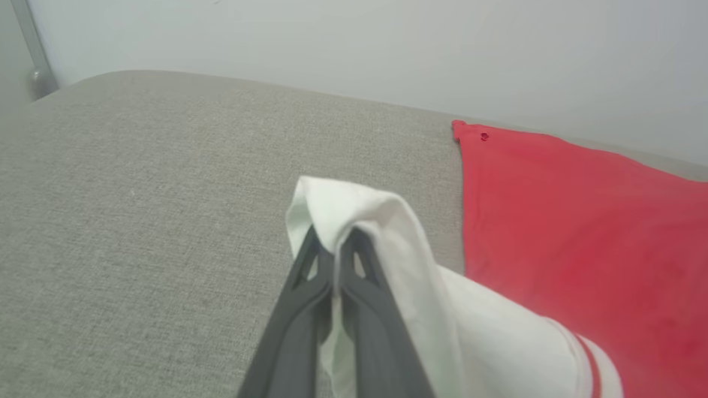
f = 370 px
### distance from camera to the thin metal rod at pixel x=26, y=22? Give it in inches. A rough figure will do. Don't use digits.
Twenty-four inches

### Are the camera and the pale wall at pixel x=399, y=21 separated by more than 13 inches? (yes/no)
Yes

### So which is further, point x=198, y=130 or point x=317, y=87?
Point x=317, y=87

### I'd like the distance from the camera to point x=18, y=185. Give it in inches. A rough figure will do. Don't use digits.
Ten inches

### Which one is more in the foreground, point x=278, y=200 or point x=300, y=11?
Point x=278, y=200

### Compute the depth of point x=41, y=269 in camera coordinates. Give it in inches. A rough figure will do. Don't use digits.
Eight inches

